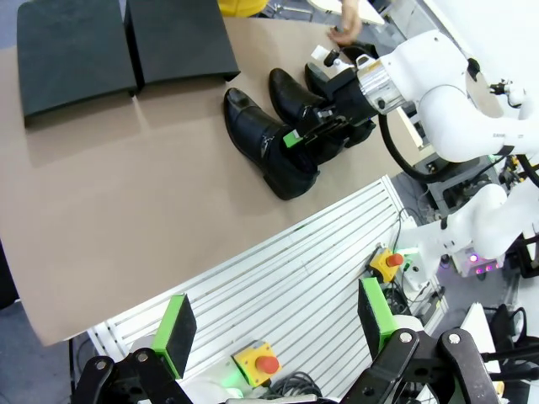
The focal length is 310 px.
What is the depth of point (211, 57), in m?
0.57
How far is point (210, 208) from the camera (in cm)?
55.0
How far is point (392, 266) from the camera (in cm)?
83.0
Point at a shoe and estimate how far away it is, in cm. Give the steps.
Position in the image: (289, 170)
Edges: (248, 157), (285, 125)
Apparent span = sqrt((285 - 248)^2 + (157 - 125)^2) = 49 px
True span ≈ 9.7 cm
Distance from the camera = focal length * true span / apparent span = 310 * 9.7 / 49 = 61.4 cm
